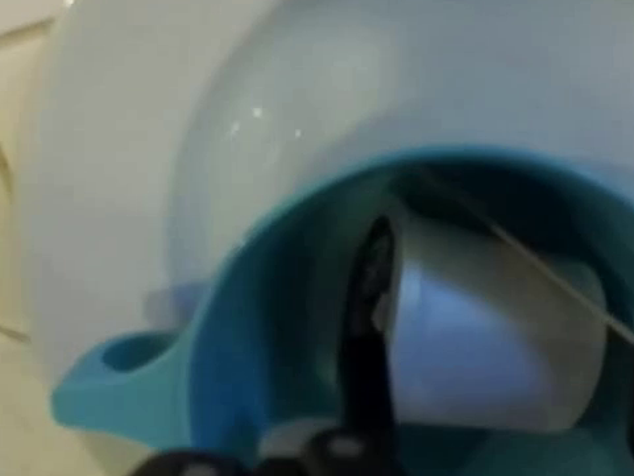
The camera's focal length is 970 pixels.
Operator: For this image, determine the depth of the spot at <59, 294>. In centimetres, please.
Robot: Roughly 22 cm.
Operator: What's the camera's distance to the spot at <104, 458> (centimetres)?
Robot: That's 23 cm.
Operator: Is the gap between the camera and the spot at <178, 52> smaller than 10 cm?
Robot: No
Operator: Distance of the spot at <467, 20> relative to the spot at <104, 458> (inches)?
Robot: I'd say 5 in.
